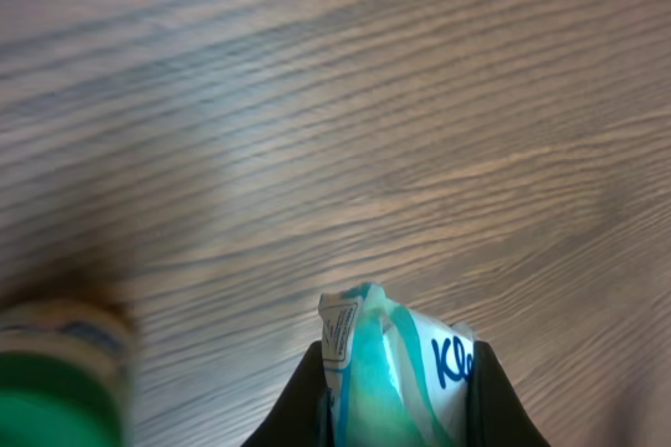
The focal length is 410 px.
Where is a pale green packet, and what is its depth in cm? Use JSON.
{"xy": [395, 355], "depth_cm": 7.4}
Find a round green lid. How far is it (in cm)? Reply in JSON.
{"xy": [45, 407], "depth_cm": 10.8}
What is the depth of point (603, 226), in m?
0.319
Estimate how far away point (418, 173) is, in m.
0.243
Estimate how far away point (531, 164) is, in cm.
28.0
